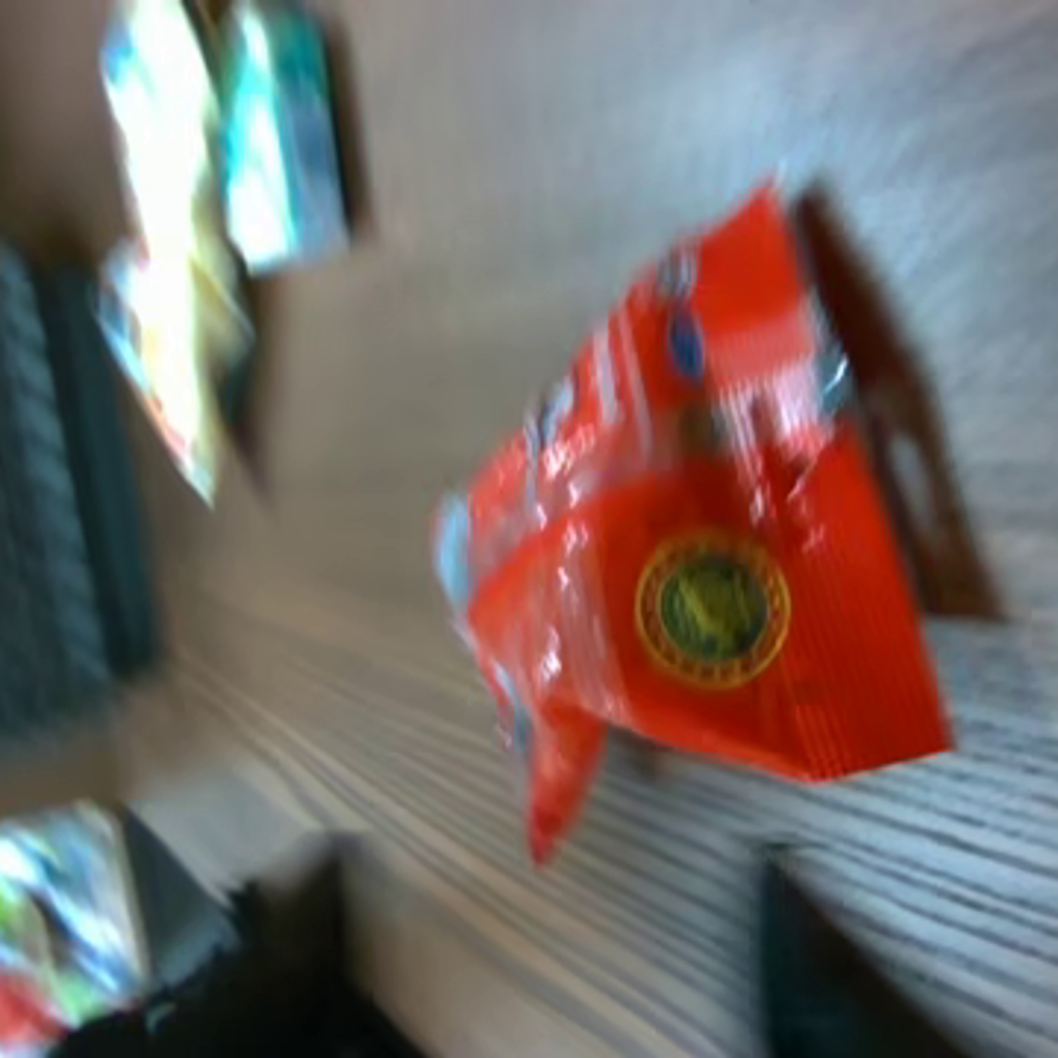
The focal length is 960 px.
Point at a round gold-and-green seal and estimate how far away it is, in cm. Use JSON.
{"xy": [715, 592], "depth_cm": 18.5}
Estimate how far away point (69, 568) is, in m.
0.67
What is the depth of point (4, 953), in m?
2.16
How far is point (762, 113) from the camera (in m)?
0.19
